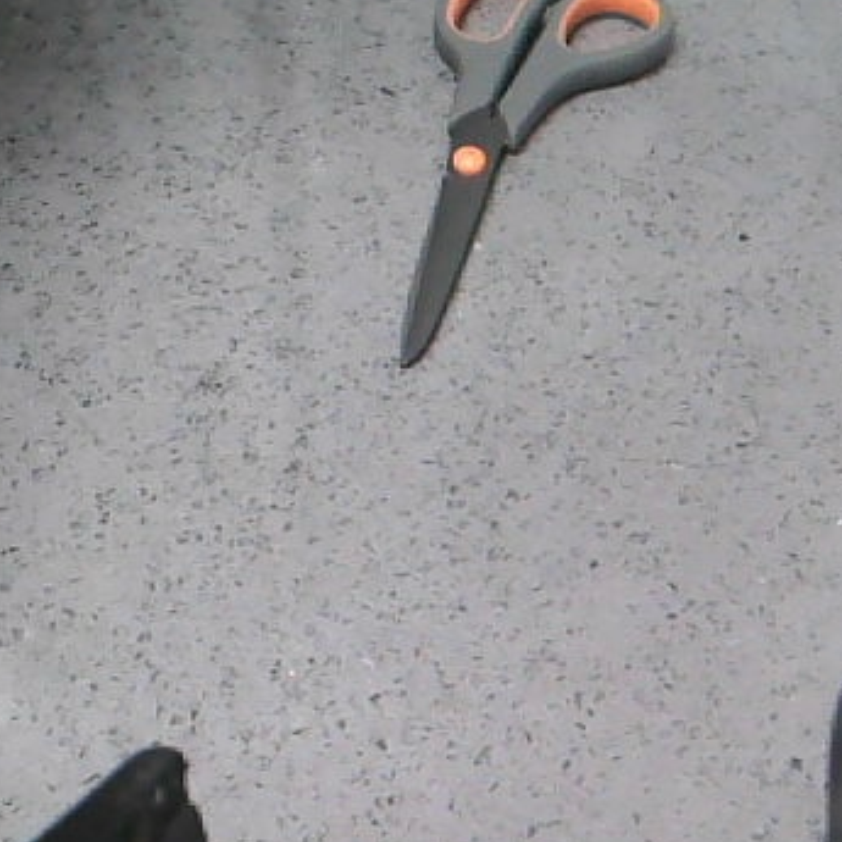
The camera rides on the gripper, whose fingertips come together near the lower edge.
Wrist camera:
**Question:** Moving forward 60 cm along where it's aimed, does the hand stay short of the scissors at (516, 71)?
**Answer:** No.

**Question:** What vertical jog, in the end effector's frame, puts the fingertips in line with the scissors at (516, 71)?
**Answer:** Up 6.2 cm.

